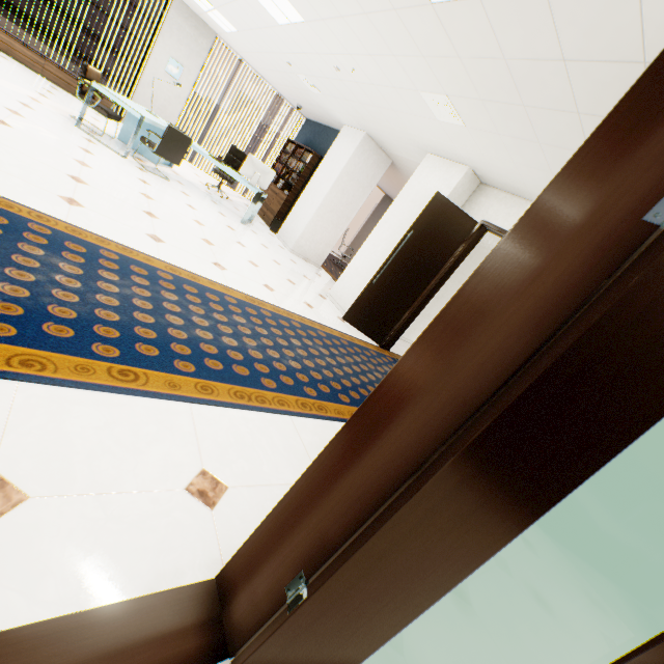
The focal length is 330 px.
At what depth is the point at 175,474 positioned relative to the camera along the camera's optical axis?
1.51 meters

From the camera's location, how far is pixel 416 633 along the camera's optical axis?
5.26ft

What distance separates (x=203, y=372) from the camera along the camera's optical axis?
221 centimetres

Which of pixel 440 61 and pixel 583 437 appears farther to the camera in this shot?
pixel 440 61

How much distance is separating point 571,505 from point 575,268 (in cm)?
387

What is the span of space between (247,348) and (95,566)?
1.87 m

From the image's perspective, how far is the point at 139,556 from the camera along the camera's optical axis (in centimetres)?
118

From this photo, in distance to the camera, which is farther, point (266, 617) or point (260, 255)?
point (260, 255)

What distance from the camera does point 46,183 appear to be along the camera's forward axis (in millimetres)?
3088

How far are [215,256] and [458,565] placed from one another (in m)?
4.20

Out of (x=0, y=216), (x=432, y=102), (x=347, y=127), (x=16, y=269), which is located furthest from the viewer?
(x=347, y=127)

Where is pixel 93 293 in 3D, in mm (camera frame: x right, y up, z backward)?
(-1574, 257, -2195)

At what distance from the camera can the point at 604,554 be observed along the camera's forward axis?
3.17 meters

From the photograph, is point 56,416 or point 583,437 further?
point 56,416

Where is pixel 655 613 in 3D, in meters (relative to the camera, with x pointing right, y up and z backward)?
(3.46, -3.02, -3.55)

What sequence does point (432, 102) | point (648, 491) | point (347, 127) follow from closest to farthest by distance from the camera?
point (648, 491) → point (432, 102) → point (347, 127)

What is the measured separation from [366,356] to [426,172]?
327cm

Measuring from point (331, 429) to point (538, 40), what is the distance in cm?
308

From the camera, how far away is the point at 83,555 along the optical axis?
1087mm

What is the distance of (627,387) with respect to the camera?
0.70 metres

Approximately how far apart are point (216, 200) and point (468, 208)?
5330mm

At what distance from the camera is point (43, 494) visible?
115cm

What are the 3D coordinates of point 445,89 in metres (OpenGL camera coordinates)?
(1.20, 2.57, -3.52)
